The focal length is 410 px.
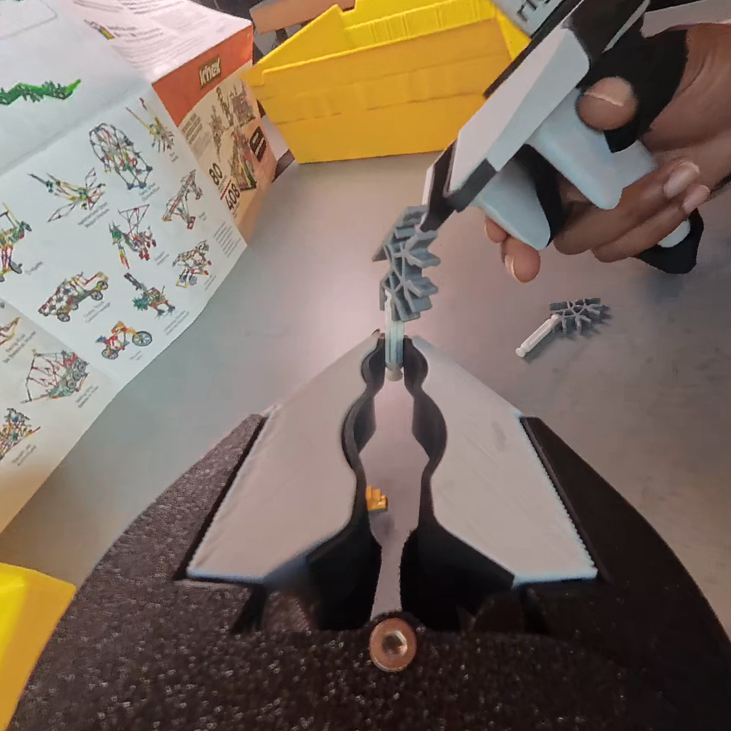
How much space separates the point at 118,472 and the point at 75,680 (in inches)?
10.70

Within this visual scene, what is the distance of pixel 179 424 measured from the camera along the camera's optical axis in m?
0.302

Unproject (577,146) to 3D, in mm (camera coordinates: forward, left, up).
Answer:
(139, -74, 75)

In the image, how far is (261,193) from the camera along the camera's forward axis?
49.7 cm

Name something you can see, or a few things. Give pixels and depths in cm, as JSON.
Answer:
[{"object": "grey table", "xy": [656, 476], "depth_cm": 16.8}, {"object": "picture sheet", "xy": [41, 208], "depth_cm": 29.6}, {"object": "short white rod", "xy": [393, 342], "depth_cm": 12.7}, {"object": "kit box", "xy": [228, 139], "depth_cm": 44.7}]

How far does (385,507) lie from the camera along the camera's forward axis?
0.674 ft

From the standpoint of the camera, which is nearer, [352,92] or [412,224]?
[412,224]

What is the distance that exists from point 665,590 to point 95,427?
37.0cm

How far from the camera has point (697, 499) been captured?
0.157m

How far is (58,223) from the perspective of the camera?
0.304 meters

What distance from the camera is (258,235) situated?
1.476ft

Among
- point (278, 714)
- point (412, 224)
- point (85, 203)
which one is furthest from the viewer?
point (85, 203)

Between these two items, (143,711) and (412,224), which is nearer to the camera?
(143,711)

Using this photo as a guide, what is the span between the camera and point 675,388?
7.45 inches

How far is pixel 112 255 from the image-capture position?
1.087 feet

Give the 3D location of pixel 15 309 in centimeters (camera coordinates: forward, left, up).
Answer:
(29.5, 22.6, 3.6)

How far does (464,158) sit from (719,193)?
0.821 ft

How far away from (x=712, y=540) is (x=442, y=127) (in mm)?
404
